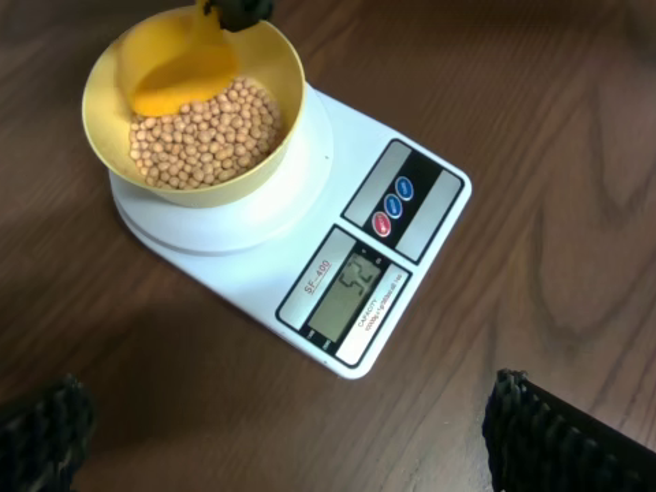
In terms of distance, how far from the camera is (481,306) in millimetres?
279

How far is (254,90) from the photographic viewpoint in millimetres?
275

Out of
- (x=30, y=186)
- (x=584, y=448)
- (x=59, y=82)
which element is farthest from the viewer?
(x=59, y=82)

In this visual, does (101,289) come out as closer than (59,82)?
Yes

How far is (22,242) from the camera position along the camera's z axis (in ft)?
0.922

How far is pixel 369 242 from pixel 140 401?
16.4 centimetres

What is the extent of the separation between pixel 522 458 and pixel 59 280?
0.921ft

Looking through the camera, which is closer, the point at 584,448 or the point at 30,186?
the point at 584,448

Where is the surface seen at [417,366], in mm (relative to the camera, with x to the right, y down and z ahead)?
(52, 71, 264)

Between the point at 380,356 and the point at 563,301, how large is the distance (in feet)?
0.388

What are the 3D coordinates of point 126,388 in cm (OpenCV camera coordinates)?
(-11.9, 8.4, 25.2)

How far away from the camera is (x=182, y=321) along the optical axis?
26.7 centimetres

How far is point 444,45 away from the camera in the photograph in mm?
352

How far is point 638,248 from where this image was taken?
297mm

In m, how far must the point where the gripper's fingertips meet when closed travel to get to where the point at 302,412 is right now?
0.169

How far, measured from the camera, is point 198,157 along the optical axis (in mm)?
252

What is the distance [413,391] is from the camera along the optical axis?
0.259m

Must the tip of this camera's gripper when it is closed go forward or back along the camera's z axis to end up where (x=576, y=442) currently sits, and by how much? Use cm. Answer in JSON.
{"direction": "back", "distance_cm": 1.9}

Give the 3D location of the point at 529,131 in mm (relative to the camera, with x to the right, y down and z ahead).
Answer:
(142, -81, 326)

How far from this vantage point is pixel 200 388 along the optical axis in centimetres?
25.4

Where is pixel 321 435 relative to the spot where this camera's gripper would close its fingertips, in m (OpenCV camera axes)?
(0.005, 0.072, 0.153)

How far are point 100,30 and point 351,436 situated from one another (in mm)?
361

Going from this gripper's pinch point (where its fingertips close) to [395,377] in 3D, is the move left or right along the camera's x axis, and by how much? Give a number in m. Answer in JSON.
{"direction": "right", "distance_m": 0.047}

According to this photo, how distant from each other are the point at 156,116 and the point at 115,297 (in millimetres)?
115

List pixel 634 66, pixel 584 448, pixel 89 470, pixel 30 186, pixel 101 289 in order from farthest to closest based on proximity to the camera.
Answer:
pixel 634 66 > pixel 30 186 > pixel 101 289 > pixel 89 470 > pixel 584 448

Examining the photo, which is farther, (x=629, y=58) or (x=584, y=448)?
(x=629, y=58)

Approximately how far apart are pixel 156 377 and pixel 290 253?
10.8 cm
